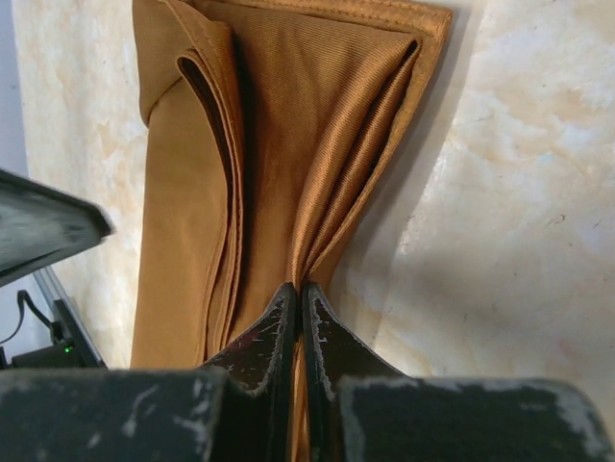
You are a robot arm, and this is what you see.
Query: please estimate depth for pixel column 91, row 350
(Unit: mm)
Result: 473 mm
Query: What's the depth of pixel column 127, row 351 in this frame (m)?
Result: 0.373 m
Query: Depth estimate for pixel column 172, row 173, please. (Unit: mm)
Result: 228 mm
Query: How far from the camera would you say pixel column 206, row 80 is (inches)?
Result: 6.6 in
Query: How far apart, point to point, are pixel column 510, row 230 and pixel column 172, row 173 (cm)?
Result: 17.7 cm
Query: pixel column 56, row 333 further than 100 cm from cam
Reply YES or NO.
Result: NO
